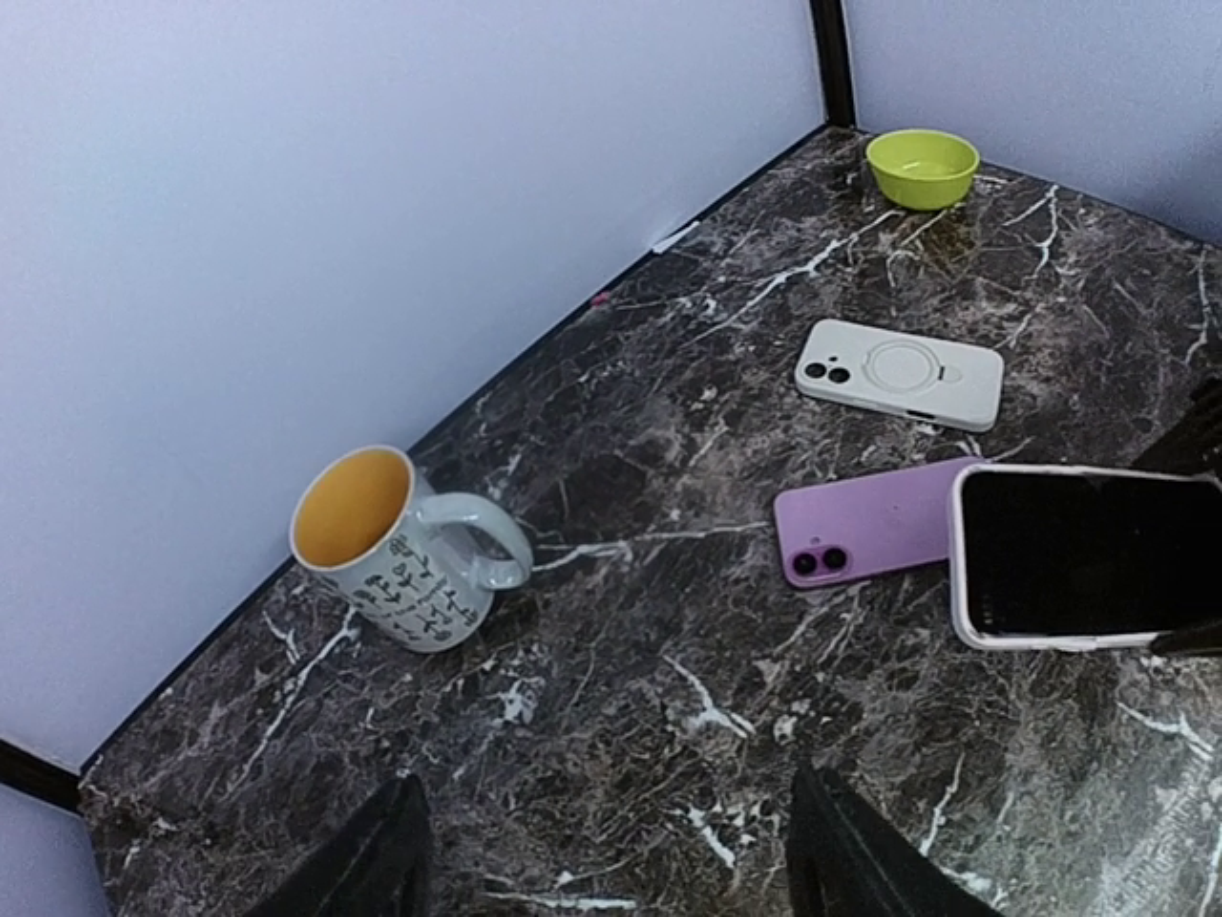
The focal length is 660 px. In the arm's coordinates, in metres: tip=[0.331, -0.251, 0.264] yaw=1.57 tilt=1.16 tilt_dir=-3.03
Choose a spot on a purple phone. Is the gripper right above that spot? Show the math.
Purple phone: pixel (850, 530)
Spot straight below the gripper: (745, 889)
Gap right in the image ≈ 0.089 m
Gap up in the image ≈ 0.196 m
Image right, in the arm's axes = (cos(yaw), sin(yaw)) = (cos(1.57), sin(1.57)) = (0.001, 1.000)
Image up, in the arm's axes = (-sin(yaw), cos(yaw)) = (-1.000, 0.001)
Move = gap right * image right + gap up * image up = 0.089 * (0.001, 1.000) + 0.196 * (-1.000, 0.001) = (-0.196, 0.089) m
Goal = tip + move = (0.331, -0.251) + (-0.196, 0.089) = (0.135, -0.162) m
Length of the move = sqrt((-0.196)^2 + 0.089^2) = 0.215 m
Lined up (within 0.02 m)? 0.215 >= 0.02, so no
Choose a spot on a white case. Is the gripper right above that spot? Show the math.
White case: pixel (1100, 640)
Spot straight below the gripper: (745, 889)
Gap right in the image ≈ 0.161 m
Gap up in the image ≈ 0.055 m
Image right, in the arm's axes = (cos(yaw), sin(yaw)) = (cos(1.57), sin(1.57)) = (0.001, 1.000)
Image up, in the arm's axes = (-sin(yaw), cos(yaw)) = (-1.000, 0.001)
Move = gap right * image right + gap up * image up = 0.161 * (0.001, 1.000) + 0.055 * (-1.000, 0.001) = (-0.055, 0.161) m
Goal = tip + move = (0.331, -0.251) + (-0.055, 0.161) = (0.276, -0.090) m
Length of the move = sqrt((-0.055)^2 + 0.161^2) = 0.170 m
Lined up (within 0.02 m)? 0.170 >= 0.02, so no
